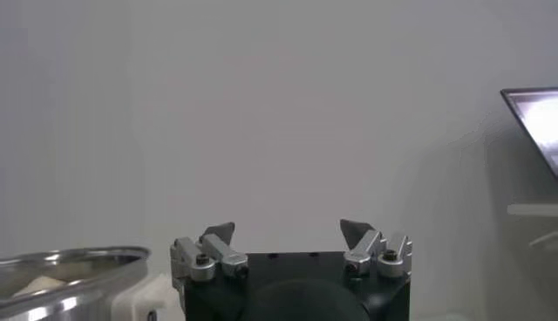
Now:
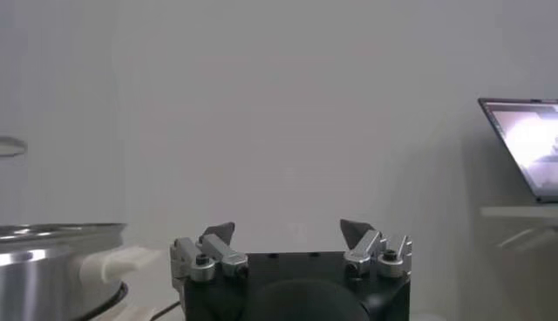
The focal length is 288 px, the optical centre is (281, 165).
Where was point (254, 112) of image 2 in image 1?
[266, 117]
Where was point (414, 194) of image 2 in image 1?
[435, 192]
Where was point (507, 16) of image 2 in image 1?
out of view
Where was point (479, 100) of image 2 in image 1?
[502, 92]
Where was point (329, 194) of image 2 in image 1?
[347, 197]
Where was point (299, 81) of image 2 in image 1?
[310, 83]
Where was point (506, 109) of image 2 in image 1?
[532, 99]
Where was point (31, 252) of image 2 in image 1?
[65, 302]
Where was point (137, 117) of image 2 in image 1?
[150, 130]
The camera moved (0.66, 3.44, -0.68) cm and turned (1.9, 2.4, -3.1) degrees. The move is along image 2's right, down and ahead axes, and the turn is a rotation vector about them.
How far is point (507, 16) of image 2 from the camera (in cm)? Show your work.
In image 1: out of view, so can't triangulate
Depth ~ 71.4 cm
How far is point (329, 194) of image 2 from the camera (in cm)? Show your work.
In image 1: (347, 197)
Lens distortion: small
Corrected for the turn = (347, 197) rotated by (-1.9, -2.4, 3.1) degrees = (333, 210)
Shift in y = 210 - 194 = 16 px
Pixels from centre = 210 - 165 = 45 px
Depth = (focal length * move down - pixels from centre * move ahead) / shift = (288 * 3.44 - 45 * (-0.68)) / 16 = (990.72 - (-30.6)) / 16 = 1021.32 / 16 = 63.8 cm
